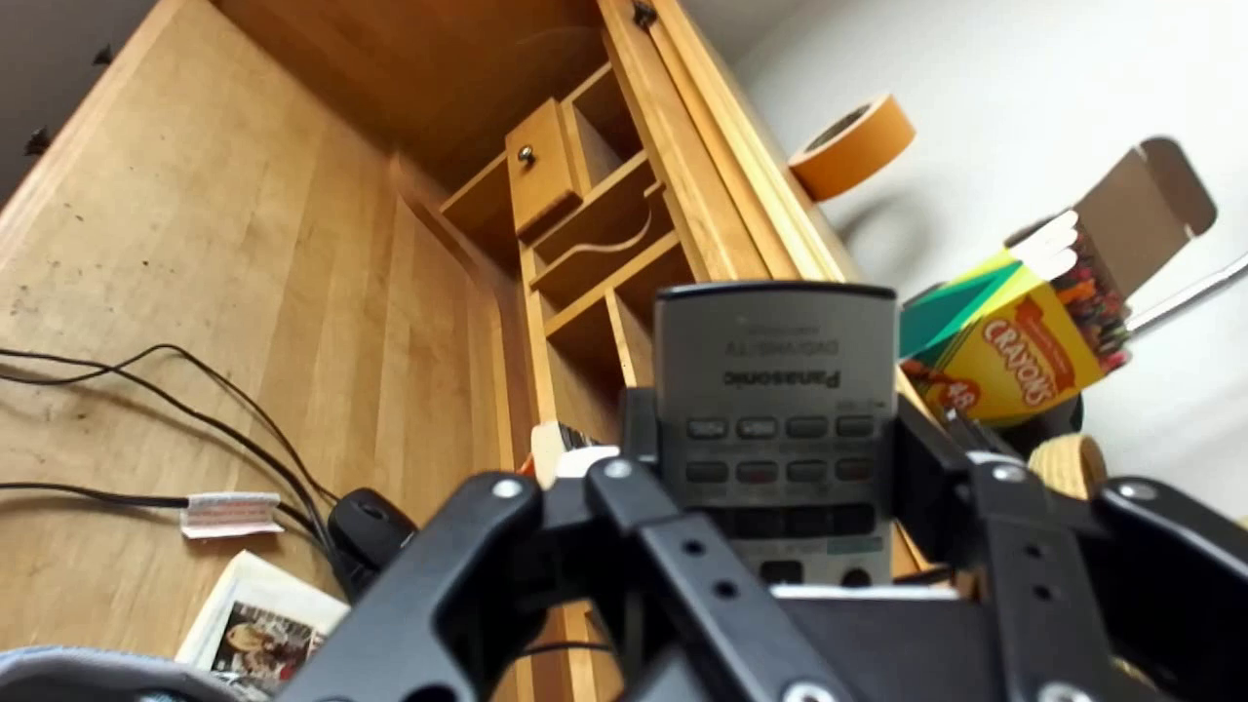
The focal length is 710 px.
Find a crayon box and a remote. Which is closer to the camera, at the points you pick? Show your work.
Crayon box: pixel (1014, 352), depth ~ 38.5 cm
Remote: pixel (776, 380), depth ~ 14.6 cm
Depths: 14.6 < 38.5
Answer: remote
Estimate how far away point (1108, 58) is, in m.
0.706
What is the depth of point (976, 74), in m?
0.805
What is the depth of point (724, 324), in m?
0.145
